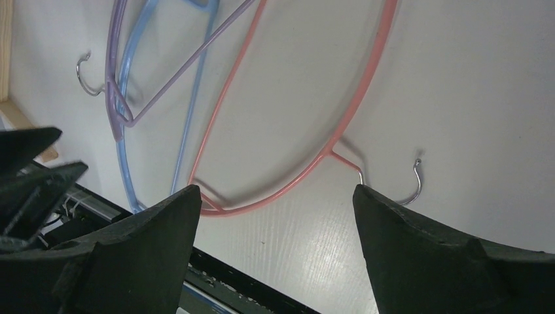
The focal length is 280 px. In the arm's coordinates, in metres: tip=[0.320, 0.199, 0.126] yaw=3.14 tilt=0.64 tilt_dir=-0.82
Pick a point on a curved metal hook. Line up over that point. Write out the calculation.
Curved metal hook: pixel (417, 161)
Spot straight below the gripper: (338, 125)
Gap right in the image ≈ 0.066 m
Gap up in the image ≈ -0.019 m
Image right, in the arm's axes = (cos(yaw), sin(yaw)) = (cos(3.14), sin(3.14)) = (-1.000, 0.002)
Image up, in the arm's axes = (-sin(yaw), cos(yaw)) = (-0.002, -1.000)
Move = gap right × image right + gap up × image up = 0.066 × (-1.000, 0.002) + (-0.019) × (-0.002, -1.000) = (-0.066, 0.019) m
Goal = tip + move = (0.320, 0.199) + (-0.066, 0.019) = (0.254, 0.218) m
Length of the move = √((-0.066)² + 0.019²) = 0.069 m
Lined up already (within 0.02 m)? 0.069 ≥ 0.02, so no
